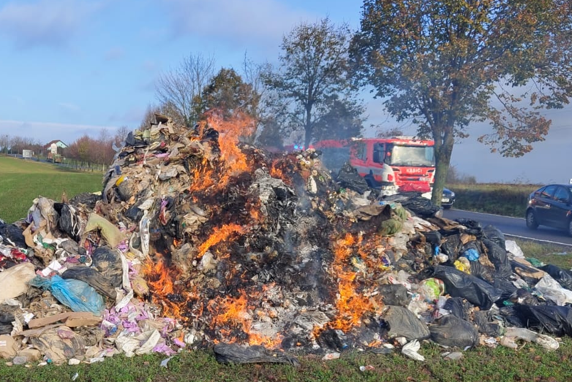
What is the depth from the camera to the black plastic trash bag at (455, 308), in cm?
684.8
